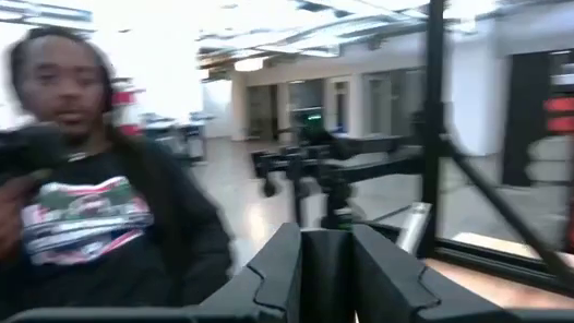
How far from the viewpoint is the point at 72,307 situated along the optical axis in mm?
614

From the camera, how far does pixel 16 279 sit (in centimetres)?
62.3

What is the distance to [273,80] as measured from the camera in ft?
17.846

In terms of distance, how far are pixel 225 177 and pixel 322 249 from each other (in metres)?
5.102

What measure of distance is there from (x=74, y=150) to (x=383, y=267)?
0.787 metres

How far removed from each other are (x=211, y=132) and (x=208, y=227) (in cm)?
470.7

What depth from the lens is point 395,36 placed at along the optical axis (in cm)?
490.8

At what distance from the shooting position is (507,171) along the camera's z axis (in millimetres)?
3150

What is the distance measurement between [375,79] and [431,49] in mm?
4639

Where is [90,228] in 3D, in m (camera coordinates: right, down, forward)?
(-0.375, 0.128, 0.665)

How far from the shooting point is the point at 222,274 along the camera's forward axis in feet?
2.456

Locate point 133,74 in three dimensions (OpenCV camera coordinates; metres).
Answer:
(-1.979, -1.116, 4.596)

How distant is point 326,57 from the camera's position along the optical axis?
17.025 ft

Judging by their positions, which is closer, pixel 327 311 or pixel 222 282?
pixel 327 311

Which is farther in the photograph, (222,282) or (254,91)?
(254,91)

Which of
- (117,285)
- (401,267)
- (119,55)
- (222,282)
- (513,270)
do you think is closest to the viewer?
(401,267)

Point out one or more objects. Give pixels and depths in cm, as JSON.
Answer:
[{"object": "dark cap", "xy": [326, 278], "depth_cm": 9.5}, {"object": "dark shirt", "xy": [90, 218], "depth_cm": 67.3}]

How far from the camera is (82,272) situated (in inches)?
25.12
